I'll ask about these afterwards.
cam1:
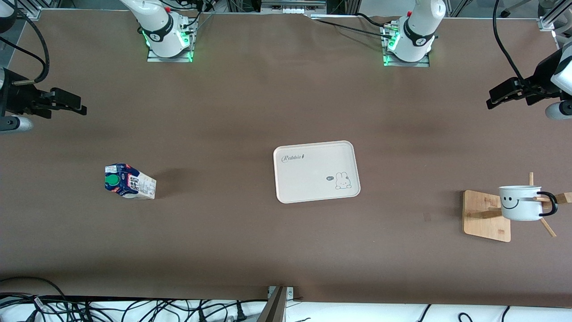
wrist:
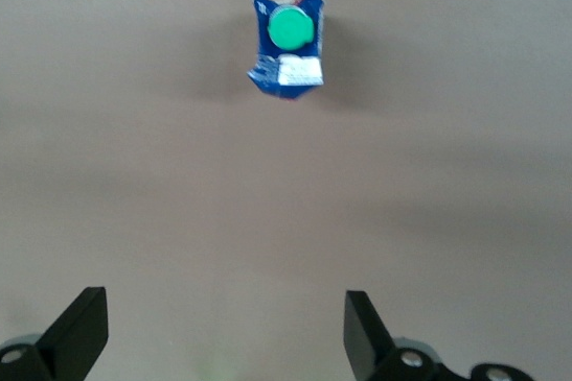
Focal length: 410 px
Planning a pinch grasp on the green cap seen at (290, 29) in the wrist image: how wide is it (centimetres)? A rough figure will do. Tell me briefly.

Around 4cm, I'd say.

